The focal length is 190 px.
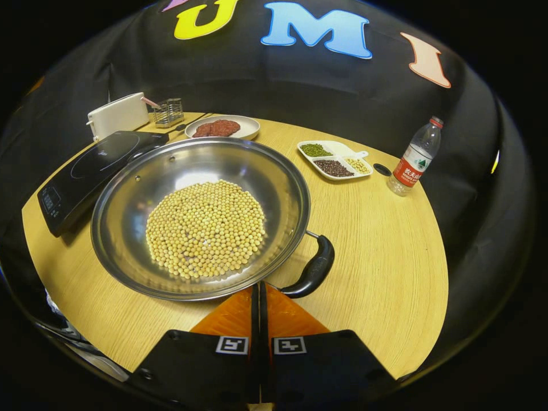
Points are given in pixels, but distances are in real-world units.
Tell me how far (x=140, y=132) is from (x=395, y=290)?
647 millimetres

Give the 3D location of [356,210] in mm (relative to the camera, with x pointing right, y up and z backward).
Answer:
(147, -10, -304)

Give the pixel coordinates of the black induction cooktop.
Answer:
(93, 162)

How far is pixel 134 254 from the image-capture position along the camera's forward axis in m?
0.167

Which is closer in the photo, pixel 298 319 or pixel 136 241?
pixel 298 319

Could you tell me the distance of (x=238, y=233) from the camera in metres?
0.227

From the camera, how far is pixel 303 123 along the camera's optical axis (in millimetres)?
568

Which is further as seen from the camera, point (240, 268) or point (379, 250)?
point (379, 250)

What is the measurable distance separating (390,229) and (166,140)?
1.657ft

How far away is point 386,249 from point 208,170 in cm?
32.8

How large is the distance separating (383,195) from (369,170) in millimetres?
78

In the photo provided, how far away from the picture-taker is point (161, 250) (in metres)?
0.193

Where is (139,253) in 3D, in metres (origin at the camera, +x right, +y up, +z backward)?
(-0.165, -0.066, -0.175)

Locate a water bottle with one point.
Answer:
[412, 160]

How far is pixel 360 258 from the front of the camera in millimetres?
233

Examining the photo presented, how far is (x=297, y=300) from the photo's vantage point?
0.601 ft

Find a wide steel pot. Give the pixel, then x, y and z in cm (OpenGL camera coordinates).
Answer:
[247, 165], at (-4.1, 7.1, -27.9)

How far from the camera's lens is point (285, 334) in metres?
0.075

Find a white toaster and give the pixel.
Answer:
(119, 116)

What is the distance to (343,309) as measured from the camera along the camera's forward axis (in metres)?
0.177

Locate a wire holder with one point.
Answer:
(169,111)

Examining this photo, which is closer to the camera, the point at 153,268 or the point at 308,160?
the point at 153,268
